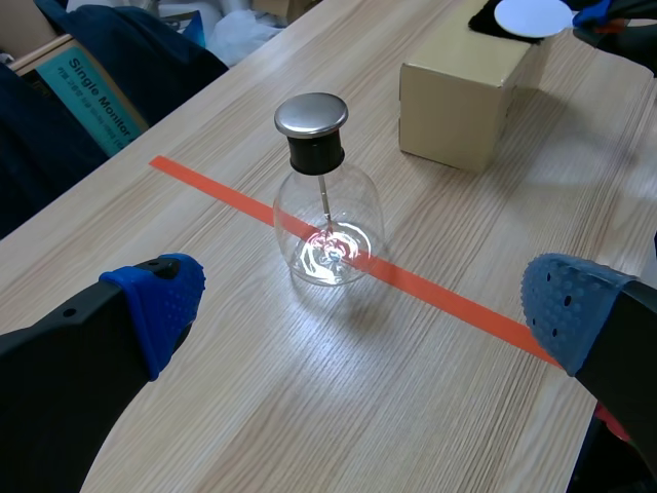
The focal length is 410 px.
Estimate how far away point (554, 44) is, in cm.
54.1
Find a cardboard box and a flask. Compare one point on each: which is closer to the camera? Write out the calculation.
Cardboard box: pixel (459, 81), depth ≈ 35.6 cm
Flask: pixel (326, 205), depth ≈ 30.7 cm
Comparison: 30.7 < 35.6
Closer to the camera: flask
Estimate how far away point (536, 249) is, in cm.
35.8
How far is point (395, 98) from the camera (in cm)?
52.1
